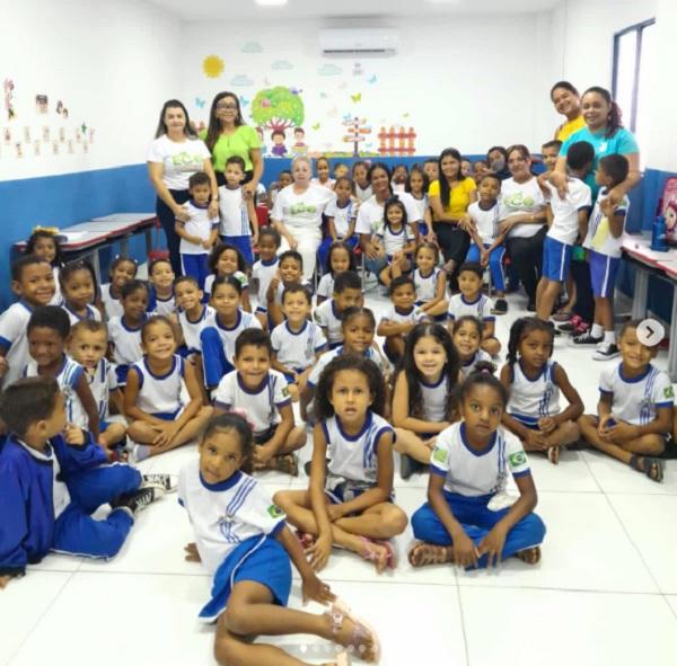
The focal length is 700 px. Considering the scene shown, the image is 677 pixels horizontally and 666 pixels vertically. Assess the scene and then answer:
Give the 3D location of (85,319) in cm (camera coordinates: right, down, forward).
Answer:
(-111, -6, 308)

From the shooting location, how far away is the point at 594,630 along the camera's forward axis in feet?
5.91

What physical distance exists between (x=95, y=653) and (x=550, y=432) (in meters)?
1.85

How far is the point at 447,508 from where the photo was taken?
2.12 meters

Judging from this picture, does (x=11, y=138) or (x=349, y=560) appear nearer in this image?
(x=349, y=560)

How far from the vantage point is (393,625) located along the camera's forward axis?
72.2 inches

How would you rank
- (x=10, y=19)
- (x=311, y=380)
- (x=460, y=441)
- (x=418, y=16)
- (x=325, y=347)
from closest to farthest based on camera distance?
1. (x=460, y=441)
2. (x=311, y=380)
3. (x=325, y=347)
4. (x=10, y=19)
5. (x=418, y=16)

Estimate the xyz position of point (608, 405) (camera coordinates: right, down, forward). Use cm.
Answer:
(109, 29, 284)

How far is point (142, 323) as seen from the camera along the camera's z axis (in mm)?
3389

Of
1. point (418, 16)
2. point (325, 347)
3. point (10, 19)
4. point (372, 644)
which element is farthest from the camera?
point (418, 16)

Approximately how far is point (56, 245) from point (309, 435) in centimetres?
207

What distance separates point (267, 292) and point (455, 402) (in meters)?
2.03

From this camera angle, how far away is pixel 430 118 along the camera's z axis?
8383 mm

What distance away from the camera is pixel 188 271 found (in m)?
4.84

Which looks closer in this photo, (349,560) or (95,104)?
(349,560)

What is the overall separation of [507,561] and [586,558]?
0.24 meters

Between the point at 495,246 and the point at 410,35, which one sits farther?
the point at 410,35

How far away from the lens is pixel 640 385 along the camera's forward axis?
2738mm

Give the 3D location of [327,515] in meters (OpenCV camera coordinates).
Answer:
(-0.03, 0.57, 2.20)

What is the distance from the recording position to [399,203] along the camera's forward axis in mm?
5398

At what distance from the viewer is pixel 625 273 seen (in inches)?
215

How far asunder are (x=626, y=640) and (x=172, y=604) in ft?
3.90

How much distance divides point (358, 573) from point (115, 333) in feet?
6.09
